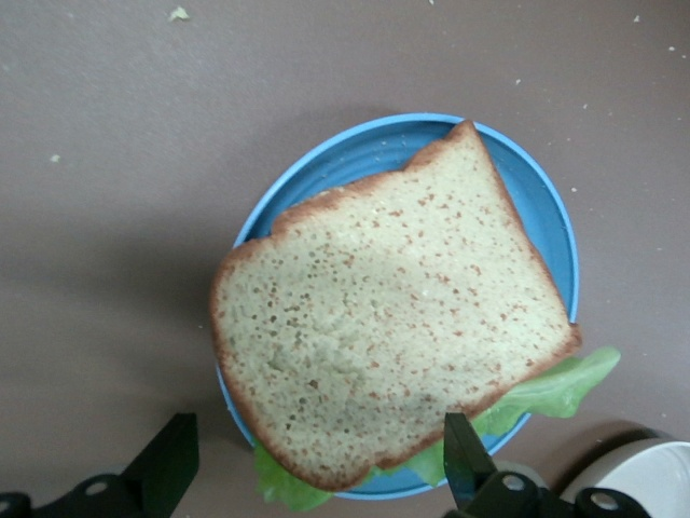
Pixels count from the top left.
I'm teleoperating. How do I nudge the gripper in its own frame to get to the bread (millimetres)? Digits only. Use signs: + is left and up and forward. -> -30, +39, +19
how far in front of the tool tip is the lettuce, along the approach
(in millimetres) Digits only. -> 38
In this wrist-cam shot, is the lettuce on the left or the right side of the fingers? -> right
